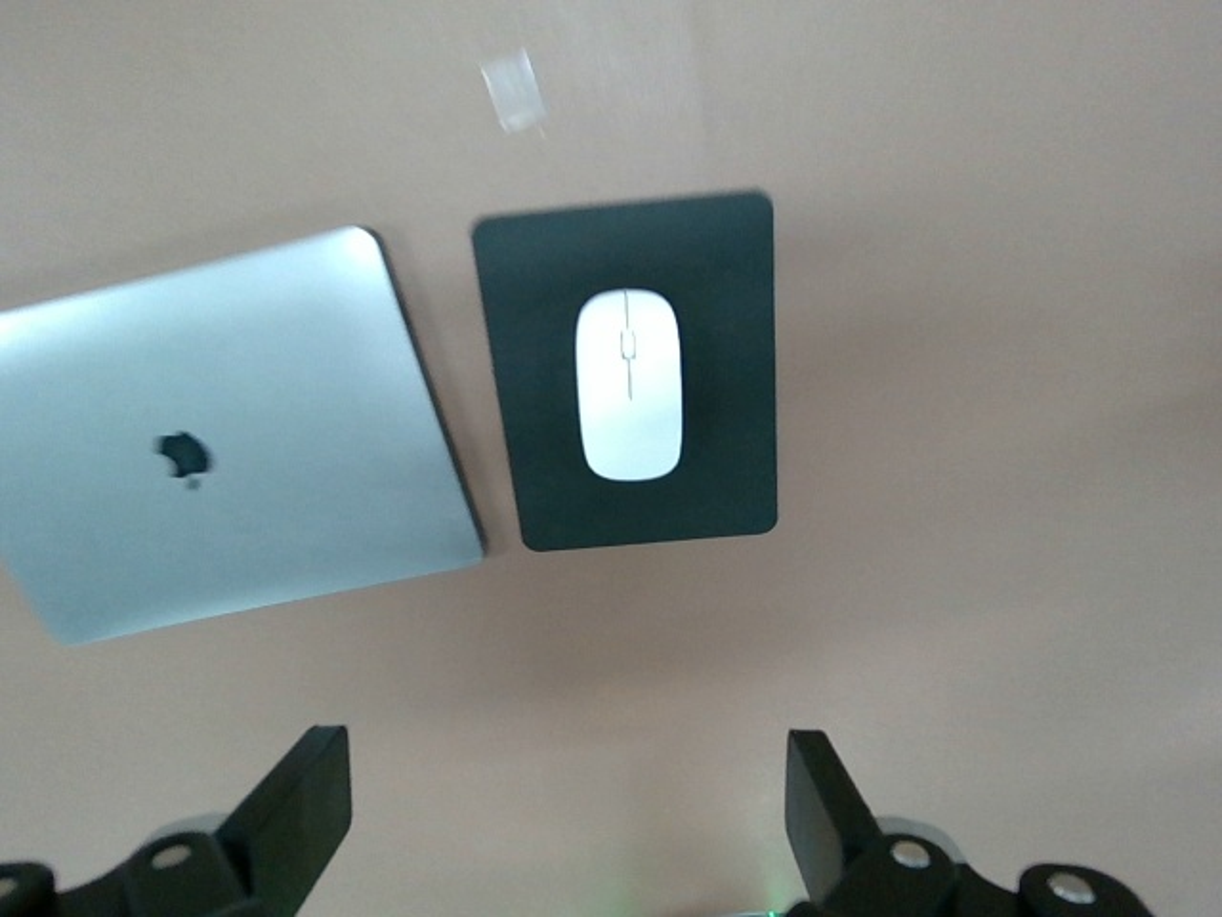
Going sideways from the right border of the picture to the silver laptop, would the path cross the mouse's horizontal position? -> yes
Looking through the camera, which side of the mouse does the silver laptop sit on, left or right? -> left
